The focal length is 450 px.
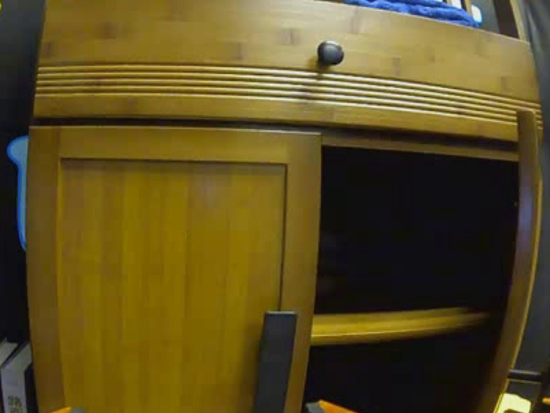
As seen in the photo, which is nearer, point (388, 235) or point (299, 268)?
point (299, 268)

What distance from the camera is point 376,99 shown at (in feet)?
1.409

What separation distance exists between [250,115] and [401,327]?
1.045 ft

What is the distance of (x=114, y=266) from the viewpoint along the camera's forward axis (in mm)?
395

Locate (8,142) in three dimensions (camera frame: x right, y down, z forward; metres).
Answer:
(-0.516, -0.146, 0.736)

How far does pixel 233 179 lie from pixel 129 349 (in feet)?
0.720

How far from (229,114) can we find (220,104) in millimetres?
14

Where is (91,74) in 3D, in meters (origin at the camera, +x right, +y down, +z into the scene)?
(-0.172, -0.145, 0.376)

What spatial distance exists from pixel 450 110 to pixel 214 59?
25.8cm

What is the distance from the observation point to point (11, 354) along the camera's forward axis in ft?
1.855

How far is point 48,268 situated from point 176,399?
0.206 meters

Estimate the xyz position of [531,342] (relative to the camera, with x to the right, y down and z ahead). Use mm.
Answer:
(759, 430, 1057)

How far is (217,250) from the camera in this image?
413 millimetres

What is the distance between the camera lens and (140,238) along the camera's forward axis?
398mm

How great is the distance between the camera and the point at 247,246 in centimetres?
41.8

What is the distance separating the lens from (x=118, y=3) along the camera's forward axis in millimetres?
380

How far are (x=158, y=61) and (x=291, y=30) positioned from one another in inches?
5.47

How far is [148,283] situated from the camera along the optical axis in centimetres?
40.2

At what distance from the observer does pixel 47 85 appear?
0.367m

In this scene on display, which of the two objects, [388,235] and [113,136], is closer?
[113,136]
